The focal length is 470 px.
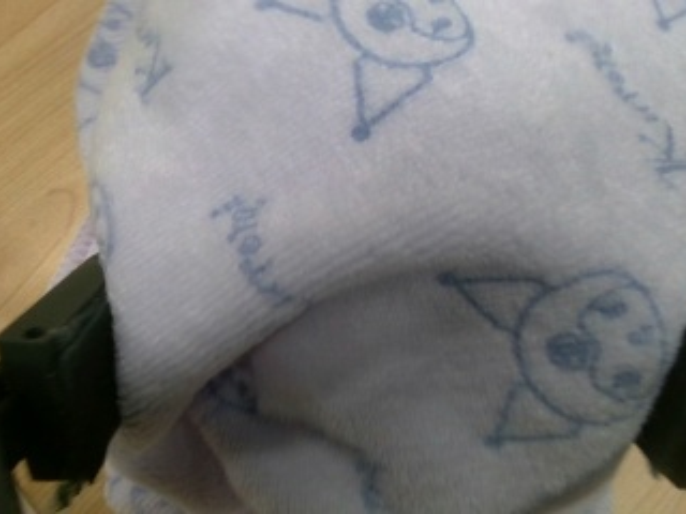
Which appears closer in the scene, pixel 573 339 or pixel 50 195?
pixel 573 339

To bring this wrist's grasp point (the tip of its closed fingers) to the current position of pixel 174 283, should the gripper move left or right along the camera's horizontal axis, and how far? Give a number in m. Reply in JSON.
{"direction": "left", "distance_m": 0.023}

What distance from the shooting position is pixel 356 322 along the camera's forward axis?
0.064 metres

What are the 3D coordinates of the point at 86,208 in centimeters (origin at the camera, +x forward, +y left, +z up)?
(14.1, 8.2, 1.5)

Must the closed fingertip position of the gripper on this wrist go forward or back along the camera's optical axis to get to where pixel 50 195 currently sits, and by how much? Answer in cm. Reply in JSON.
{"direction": "forward", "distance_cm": 2.6}

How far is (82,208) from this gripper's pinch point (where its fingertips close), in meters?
0.090

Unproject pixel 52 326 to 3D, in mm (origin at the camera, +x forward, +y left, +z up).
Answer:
(62, 41, -10)

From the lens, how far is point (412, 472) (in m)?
0.068

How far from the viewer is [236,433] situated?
76 millimetres

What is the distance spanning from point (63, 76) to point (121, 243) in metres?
0.110

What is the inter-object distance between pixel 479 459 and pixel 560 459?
0.038ft

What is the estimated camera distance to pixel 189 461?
8.4cm

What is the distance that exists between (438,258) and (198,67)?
4.1 centimetres

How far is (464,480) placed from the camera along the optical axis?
68 millimetres

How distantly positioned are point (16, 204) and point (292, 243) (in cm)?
12.6

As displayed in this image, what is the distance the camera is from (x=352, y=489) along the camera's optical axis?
0.072 m

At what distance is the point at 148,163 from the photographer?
0.064 m

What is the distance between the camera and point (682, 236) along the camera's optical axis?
0.067 metres

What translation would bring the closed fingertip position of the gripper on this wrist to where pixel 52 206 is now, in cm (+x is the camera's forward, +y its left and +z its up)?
(2.6, 9.2, 2.4)

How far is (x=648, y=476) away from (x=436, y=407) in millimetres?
152

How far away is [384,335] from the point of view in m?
0.065

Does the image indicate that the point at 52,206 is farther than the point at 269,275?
Yes

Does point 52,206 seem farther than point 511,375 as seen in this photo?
Yes

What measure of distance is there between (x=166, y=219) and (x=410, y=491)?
53mm

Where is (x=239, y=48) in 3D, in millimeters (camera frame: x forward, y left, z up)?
(60, 14, 27)
